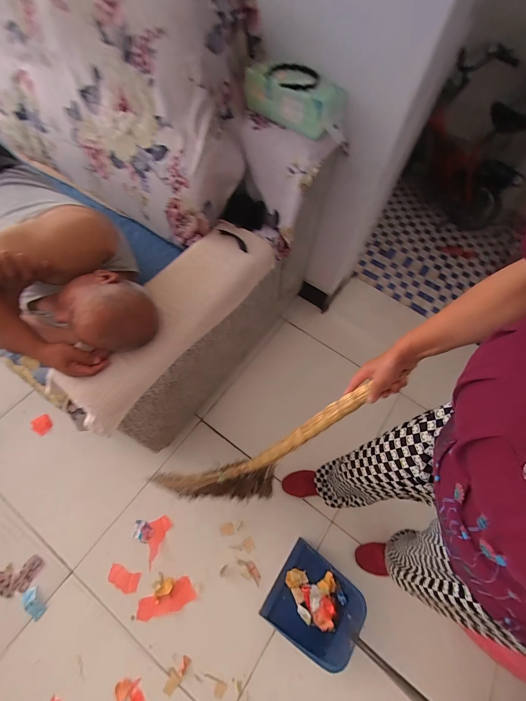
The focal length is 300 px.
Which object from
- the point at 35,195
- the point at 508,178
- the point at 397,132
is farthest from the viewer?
the point at 508,178

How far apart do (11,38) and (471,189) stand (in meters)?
2.19

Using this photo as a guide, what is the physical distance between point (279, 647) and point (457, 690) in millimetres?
572

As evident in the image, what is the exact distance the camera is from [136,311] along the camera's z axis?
2.213 feet

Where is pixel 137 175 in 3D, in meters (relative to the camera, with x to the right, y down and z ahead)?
(-0.390, -0.543, 0.930)

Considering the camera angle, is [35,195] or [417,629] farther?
[417,629]

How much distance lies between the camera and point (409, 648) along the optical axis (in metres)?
1.04

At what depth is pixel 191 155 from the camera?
32.84 inches

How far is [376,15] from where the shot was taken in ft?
1.99

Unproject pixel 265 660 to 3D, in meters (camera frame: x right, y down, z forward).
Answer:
(0.008, 0.920, 0.891)

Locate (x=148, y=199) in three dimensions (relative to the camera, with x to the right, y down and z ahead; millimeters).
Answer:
(-370, -490, 971)

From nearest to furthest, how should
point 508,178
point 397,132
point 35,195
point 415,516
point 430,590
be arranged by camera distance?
point 430,590 → point 35,195 → point 397,132 → point 415,516 → point 508,178

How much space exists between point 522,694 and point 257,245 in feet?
5.19

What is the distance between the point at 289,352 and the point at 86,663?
1.31 m

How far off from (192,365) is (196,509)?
528 millimetres

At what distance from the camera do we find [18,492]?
3.461 ft

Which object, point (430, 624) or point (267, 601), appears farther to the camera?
point (430, 624)

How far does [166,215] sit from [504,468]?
105.2cm

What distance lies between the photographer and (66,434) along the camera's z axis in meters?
1.13

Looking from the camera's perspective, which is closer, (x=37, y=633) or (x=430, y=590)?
(x=430, y=590)

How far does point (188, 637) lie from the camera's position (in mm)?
902

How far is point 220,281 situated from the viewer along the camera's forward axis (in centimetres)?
90.8

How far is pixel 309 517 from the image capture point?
3.547ft
